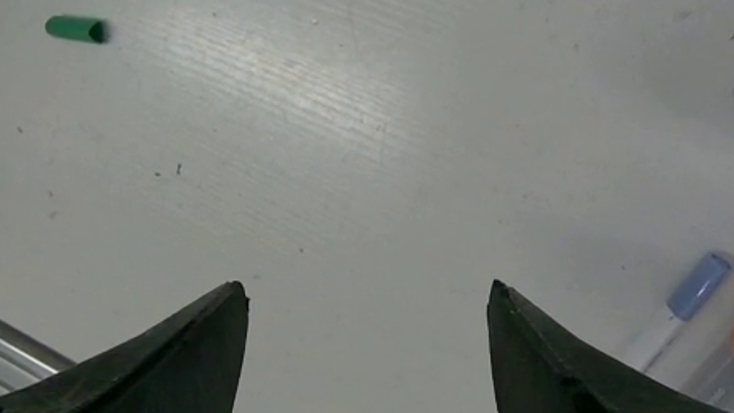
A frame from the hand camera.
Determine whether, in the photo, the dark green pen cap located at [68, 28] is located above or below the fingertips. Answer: above
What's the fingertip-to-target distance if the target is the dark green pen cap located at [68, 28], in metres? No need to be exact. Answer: 0.28 m
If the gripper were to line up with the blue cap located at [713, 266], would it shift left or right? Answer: right
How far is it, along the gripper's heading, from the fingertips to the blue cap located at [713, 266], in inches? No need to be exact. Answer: 3 in
